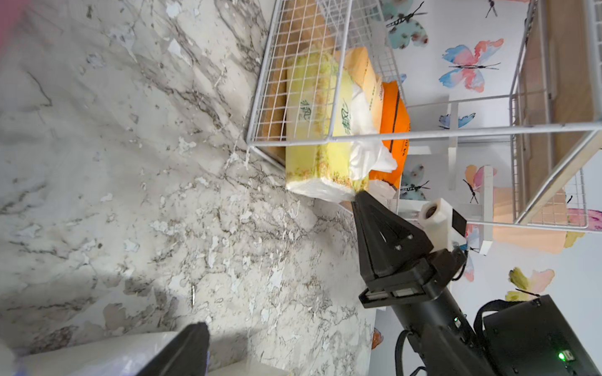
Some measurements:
Question: Please determine how far apart the surface at 230,249 and the surface at 574,135 are. Measure in centimetres.
Answer: distance from the surface at 230,249 to the surface at 574,135 is roughly 25.9cm

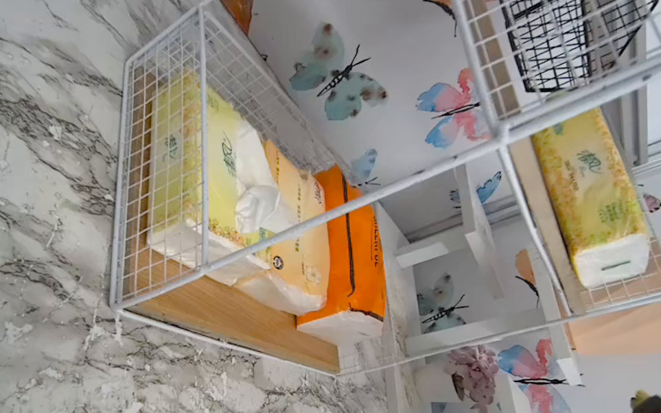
Question: Please determine how far apart the surface at 528,127 and the surface at 86,215 are. Measure in centimetres.
Answer: distance from the surface at 528,127 to the surface at 86,215 is roughly 25.4cm

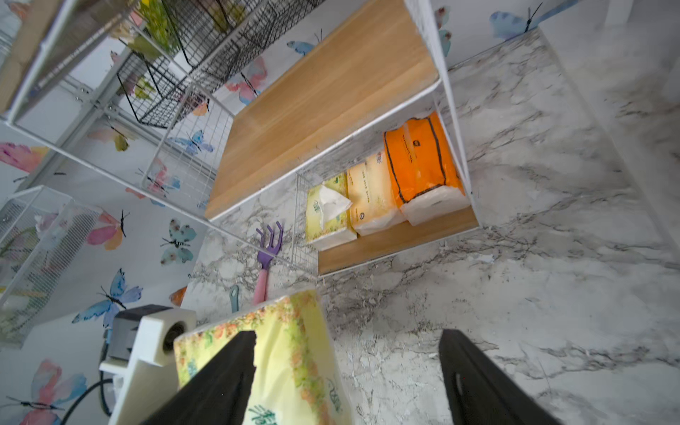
Question: Please determine how far apart the surface at 357,90 and the surface at 114,69 are. Measure in centimetres.
Answer: distance from the surface at 357,90 to the surface at 114,69 is roughly 68.1cm

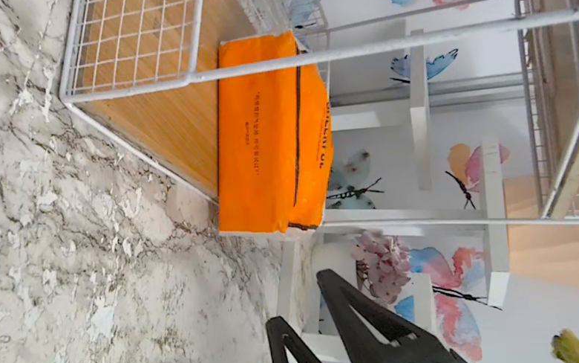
Question: Please determine how far apart the surface at 10,176 and the surface at 259,74 are. Measure in centimetres.
Answer: distance from the surface at 10,176 to the surface at 259,74 is roughly 25.1cm

